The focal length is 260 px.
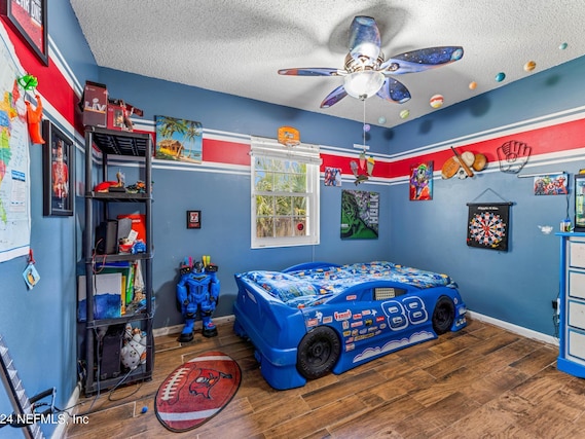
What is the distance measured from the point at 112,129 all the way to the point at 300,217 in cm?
237

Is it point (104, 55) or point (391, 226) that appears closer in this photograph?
point (104, 55)

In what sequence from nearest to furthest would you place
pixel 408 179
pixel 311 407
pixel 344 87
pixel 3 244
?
pixel 3 244 < pixel 311 407 < pixel 344 87 < pixel 408 179

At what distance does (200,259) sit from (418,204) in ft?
10.5

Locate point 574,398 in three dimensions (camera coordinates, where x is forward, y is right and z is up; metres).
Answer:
(1.74, 1.98, -1.25)

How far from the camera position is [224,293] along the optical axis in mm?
3202

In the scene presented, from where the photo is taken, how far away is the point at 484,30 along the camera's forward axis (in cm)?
203

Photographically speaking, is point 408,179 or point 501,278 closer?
point 501,278

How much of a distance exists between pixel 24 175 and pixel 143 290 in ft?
4.52

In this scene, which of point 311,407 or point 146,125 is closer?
point 311,407

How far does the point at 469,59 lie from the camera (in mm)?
2418

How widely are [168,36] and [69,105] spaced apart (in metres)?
1.00

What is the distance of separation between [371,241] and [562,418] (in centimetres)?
283

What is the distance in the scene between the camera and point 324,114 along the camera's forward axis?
3830mm

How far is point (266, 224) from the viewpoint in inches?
140

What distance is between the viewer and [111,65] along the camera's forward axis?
2703mm

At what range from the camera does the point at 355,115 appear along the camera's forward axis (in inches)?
151

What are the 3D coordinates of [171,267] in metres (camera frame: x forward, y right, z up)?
(2.96, -1.33, -0.53)

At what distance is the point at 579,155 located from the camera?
7.72 ft

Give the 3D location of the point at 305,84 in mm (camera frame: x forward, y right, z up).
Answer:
(2948, 161, 1520)

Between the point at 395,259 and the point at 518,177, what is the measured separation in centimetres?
206

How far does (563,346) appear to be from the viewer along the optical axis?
205cm

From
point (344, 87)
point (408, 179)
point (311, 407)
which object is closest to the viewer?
point (311, 407)
